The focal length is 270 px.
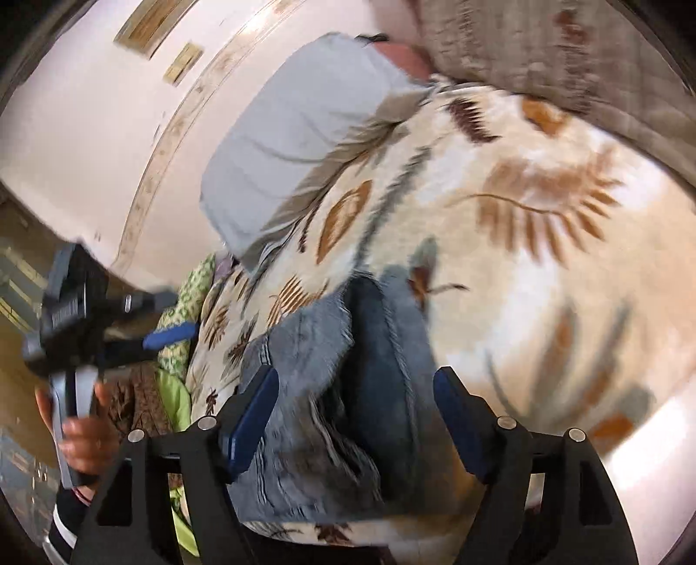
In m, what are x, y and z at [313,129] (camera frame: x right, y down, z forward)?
(-0.083, -0.363, 0.489)

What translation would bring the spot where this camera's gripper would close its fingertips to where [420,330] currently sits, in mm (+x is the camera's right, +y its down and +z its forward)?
(51, -11, 71)

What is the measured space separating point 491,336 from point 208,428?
0.562 ft

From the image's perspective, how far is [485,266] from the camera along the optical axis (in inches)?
7.61

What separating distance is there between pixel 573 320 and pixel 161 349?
0.35 m

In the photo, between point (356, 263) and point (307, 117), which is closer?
point (356, 263)

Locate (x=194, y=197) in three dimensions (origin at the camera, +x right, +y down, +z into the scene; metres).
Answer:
(-0.637, -0.404, 0.888)

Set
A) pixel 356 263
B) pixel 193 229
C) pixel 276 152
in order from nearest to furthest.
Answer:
pixel 356 263, pixel 276 152, pixel 193 229

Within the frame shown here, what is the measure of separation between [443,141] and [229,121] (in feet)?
2.59

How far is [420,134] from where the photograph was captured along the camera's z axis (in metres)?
0.39

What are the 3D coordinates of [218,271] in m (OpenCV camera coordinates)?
(-0.478, -0.096, 0.870)

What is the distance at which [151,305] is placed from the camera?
15.8cm

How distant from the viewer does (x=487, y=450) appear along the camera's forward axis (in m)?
0.06

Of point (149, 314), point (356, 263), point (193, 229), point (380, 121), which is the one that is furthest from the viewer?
point (193, 229)

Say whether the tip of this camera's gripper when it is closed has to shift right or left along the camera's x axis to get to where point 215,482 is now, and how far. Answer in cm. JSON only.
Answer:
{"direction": "left", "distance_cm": 3.6}

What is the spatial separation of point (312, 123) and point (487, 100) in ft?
1.18

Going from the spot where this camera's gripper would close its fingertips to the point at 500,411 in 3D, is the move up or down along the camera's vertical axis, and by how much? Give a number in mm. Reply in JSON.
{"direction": "down", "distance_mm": 34}

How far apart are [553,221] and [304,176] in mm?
493

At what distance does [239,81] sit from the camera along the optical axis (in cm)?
63.0

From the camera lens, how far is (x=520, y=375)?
139 millimetres

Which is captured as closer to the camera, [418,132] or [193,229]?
[418,132]

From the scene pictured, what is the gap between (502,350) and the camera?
15.5 cm

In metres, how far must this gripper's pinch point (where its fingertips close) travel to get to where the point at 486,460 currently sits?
0.08

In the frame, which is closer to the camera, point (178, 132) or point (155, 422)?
point (155, 422)

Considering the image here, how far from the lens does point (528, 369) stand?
137 millimetres

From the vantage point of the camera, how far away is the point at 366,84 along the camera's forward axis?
43.4 centimetres

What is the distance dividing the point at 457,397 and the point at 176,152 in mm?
1142
